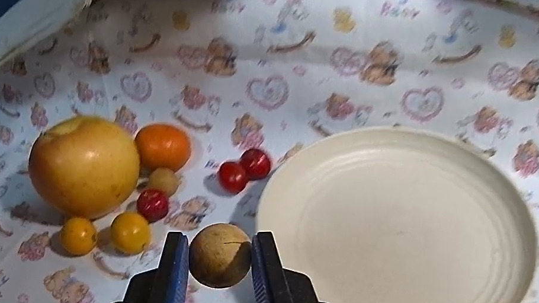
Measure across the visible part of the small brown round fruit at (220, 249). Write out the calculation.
Actual span ≈ 2.2 cm
Opposite edges: (220, 223), (220, 287)
Span in the image = 287 - 223 = 64 px
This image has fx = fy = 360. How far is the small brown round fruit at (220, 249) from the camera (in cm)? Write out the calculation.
Depth = focal length × actual span / span in the image = 360 × 2.2 / 64 = 12.4 cm
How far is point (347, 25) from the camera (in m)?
0.24
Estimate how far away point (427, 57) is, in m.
0.23
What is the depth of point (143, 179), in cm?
31.5
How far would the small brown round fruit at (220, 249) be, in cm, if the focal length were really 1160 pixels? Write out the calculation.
Depth = focal length × actual span / span in the image = 1160 × 2.2 / 64 = 39.9 cm
